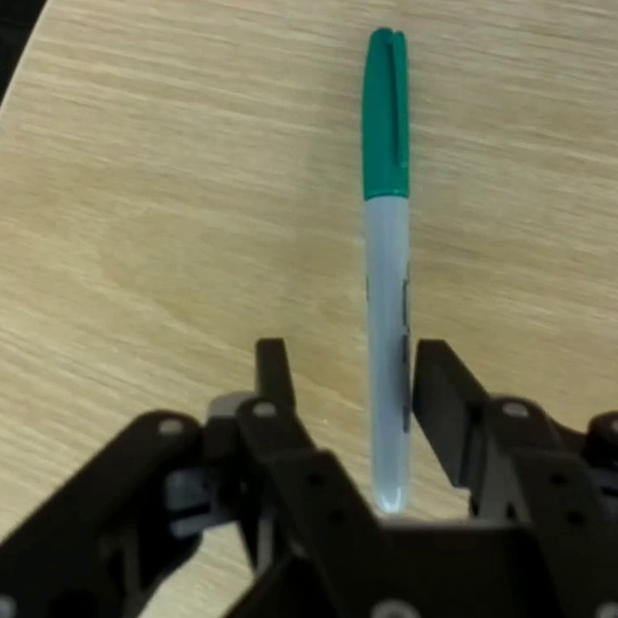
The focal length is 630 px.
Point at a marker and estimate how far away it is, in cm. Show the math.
Pixel: (388, 257)
Endpoints: (365, 270), (408, 270)
Apparent size = 408 - 365 = 43 px
Real size: about 1.1 cm
Distance from the camera = focal length * real size / apparent size = 630 * 1.1 / 43 = 16.1 cm
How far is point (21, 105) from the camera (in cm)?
22.5
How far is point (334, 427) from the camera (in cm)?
20.9
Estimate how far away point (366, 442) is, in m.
0.206
